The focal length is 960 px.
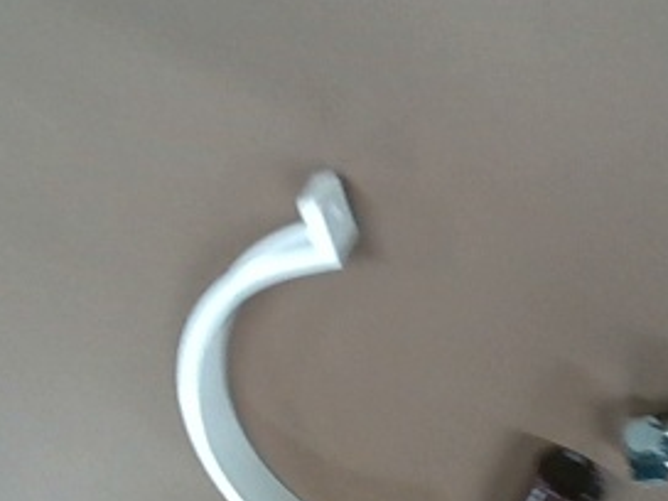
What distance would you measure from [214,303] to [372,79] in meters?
0.105

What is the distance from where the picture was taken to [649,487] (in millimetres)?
357

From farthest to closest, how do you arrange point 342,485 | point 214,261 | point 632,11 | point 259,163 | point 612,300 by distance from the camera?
point 342,485
point 214,261
point 259,163
point 612,300
point 632,11

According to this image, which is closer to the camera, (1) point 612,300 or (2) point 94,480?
(1) point 612,300

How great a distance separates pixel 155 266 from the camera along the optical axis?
0.398 metres

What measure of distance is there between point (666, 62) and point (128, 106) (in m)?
0.196

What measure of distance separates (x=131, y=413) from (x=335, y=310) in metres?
0.123

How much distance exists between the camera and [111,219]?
39.7 cm

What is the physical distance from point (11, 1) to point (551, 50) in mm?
200

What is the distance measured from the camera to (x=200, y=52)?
352 mm

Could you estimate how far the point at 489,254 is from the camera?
1.122 ft

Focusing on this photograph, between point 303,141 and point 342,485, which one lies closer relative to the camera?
point 303,141

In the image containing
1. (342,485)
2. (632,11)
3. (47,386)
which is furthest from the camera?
(47,386)

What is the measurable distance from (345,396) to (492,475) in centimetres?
6.9

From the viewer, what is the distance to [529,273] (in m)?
0.339

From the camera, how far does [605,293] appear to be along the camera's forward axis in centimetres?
33.2

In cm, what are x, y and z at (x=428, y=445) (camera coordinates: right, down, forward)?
(3.9, 8.1, 38.6)

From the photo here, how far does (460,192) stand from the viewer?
1.104 ft

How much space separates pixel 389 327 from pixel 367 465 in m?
0.070

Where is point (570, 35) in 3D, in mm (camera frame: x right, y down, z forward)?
(75, -67, 302)

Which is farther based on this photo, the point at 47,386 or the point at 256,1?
the point at 47,386

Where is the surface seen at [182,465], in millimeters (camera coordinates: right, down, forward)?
(-69, 100, 440)

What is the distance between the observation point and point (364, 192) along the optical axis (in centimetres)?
35.0
